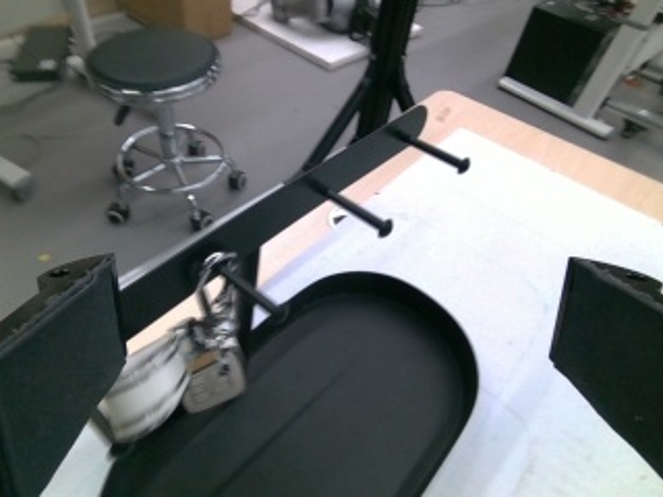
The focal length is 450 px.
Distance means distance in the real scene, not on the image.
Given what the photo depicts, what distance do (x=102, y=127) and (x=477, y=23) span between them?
209.6cm

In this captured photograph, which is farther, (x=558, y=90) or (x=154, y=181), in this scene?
(x=558, y=90)

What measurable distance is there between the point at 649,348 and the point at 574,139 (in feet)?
6.69

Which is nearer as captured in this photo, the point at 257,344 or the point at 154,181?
the point at 257,344

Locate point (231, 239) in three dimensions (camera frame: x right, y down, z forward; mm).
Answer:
(-42, -4, 182)

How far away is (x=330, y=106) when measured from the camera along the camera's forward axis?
1.82m

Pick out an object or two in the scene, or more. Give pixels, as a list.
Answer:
- padlock (216, 363)

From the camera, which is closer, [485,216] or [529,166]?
[485,216]

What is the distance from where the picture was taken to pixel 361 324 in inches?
14.97

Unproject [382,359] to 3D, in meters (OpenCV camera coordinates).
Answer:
(0.039, 0.088, 0.360)

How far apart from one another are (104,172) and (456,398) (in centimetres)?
138.3

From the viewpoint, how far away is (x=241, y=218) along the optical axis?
18.1cm

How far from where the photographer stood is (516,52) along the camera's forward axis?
1.99m

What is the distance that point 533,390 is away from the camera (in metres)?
0.36

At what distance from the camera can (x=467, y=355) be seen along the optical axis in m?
0.35

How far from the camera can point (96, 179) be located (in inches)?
53.98

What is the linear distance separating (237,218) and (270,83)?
1.84 metres

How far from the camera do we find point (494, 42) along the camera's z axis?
2424 mm
